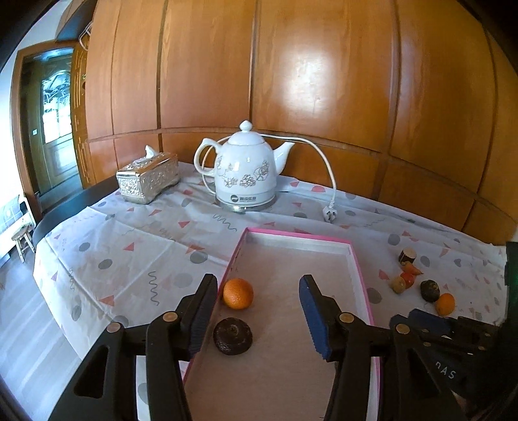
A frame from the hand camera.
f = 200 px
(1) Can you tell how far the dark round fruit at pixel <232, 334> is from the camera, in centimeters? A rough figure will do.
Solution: 19 cm
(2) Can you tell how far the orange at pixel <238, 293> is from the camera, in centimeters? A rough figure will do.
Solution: 22 cm
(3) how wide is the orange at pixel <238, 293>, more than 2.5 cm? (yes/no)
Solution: Yes
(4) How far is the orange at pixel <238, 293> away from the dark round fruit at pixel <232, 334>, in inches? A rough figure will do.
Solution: 2 in
